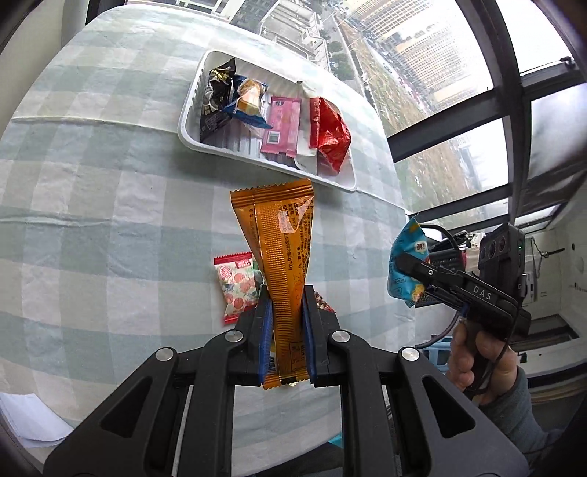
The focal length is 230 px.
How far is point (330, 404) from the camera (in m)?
0.273
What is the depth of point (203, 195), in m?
0.235
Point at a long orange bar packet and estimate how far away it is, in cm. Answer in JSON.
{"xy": [274, 216], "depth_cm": 10.5}
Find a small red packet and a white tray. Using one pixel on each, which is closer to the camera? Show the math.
Small red packet: pixel (233, 269), depth ≈ 22.6 cm
White tray: pixel (233, 141), depth ≈ 26.8 cm
Comparison: 22.6 < 26.8
Answer: small red packet
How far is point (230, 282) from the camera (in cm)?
21.7
